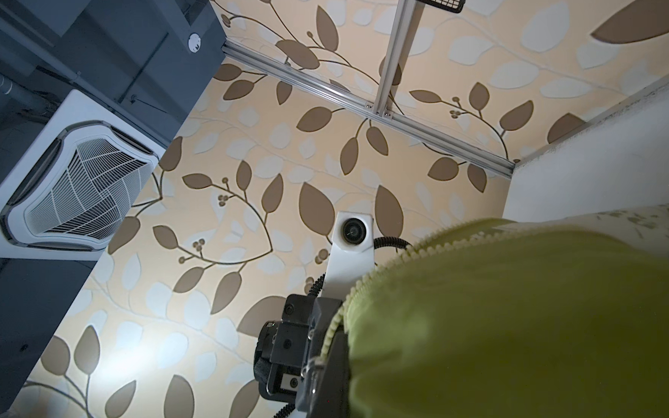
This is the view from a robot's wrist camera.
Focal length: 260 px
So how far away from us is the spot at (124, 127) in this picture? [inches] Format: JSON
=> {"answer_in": 73.6}
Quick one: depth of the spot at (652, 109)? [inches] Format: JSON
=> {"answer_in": 13.6}
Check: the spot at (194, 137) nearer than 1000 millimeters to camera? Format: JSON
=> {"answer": true}
